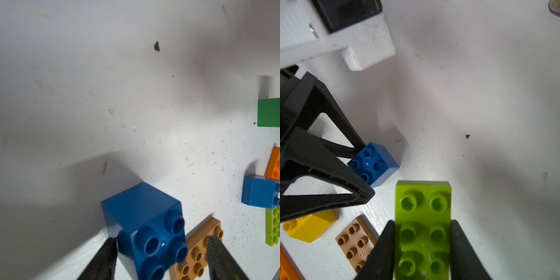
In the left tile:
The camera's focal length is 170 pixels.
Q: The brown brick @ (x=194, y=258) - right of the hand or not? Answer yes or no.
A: Yes.
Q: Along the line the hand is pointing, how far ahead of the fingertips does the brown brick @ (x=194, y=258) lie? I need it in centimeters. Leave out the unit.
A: 3
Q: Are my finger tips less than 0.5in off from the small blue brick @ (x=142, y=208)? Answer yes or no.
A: No.
